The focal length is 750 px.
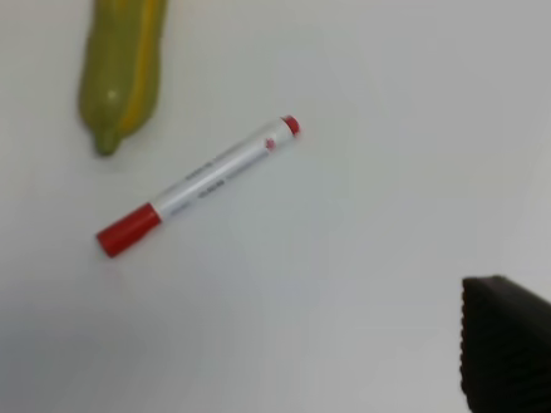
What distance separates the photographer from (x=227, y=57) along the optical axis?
0.532m

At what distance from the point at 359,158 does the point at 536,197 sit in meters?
0.111

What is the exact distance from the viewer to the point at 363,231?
46.5 centimetres

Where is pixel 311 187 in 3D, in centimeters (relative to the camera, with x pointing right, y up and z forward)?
(2.3, 1.2, 48.1)

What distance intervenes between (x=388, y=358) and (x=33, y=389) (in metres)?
0.200

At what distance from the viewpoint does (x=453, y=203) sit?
47.0cm

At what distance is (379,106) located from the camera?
50.6cm

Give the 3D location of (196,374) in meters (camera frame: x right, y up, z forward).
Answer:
(-0.045, -0.095, 0.431)

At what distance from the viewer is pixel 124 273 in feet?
1.514

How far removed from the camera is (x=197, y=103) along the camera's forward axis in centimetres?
51.5

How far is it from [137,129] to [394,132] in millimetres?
169

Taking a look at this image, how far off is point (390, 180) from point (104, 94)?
188 mm

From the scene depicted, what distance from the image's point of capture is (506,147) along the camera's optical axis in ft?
1.593

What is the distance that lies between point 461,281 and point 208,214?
15.9 centimetres

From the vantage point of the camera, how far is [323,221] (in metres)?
0.470

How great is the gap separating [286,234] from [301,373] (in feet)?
0.284

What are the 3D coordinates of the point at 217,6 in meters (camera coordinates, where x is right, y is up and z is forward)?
(-0.043, 0.147, 0.554)

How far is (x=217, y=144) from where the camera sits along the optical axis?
49.8 cm
